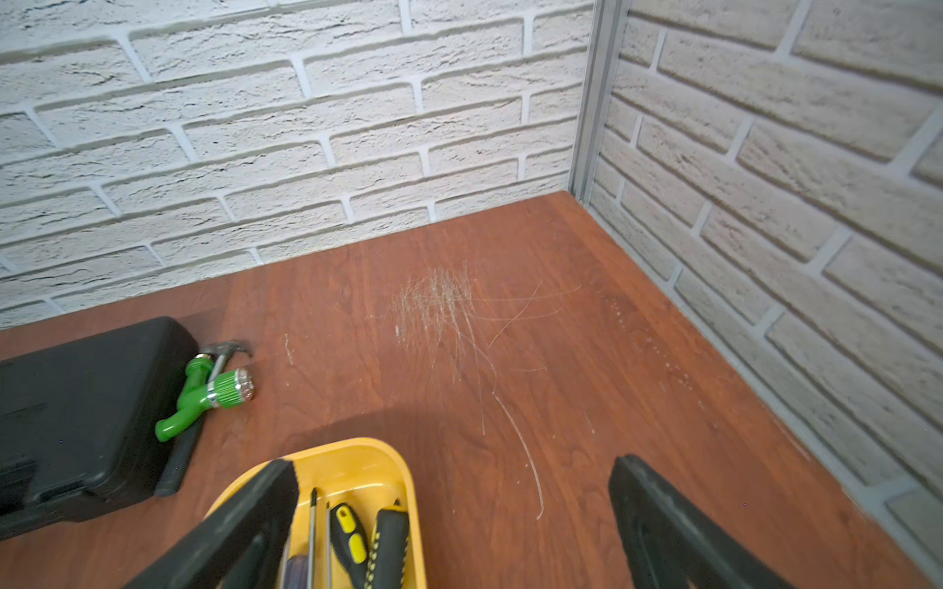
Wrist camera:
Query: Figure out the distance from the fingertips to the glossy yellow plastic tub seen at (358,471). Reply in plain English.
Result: 10.0 inches in a straight line.
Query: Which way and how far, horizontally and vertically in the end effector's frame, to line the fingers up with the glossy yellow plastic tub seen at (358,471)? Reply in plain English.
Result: The gripper should go 3.6 inches left and 7.5 inches down.
